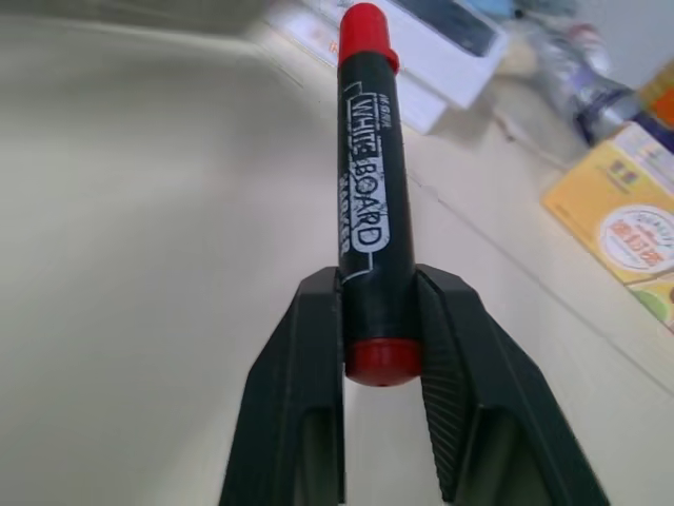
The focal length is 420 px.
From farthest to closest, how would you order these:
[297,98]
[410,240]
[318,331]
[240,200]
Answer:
[297,98] → [240,200] → [410,240] → [318,331]

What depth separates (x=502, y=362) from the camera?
0.065 meters

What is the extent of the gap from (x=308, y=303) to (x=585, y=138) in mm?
384

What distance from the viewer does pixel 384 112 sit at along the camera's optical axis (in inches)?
4.47

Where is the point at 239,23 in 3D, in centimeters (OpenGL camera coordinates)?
(-6.2, 15.4, -27.8)

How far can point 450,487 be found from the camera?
0.068 m

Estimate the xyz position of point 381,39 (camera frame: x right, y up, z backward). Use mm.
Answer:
(15, 66, -130)

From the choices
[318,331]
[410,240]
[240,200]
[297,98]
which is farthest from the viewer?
[297,98]

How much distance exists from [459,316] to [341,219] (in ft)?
0.129

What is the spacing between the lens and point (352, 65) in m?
0.124

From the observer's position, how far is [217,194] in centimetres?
18.9

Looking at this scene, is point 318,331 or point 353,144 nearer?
point 318,331

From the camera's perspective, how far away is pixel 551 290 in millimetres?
248

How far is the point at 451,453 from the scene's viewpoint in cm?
6.7

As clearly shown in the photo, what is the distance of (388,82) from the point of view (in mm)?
121

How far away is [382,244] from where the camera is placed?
9.3cm

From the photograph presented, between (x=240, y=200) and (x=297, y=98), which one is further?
(x=297, y=98)

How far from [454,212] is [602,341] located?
4.46 inches

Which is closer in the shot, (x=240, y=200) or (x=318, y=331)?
(x=318, y=331)

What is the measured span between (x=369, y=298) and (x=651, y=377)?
24.1 centimetres

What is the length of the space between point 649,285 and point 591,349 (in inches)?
3.04

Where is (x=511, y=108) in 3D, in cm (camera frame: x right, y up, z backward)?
(15.2, 12.3, -35.2)
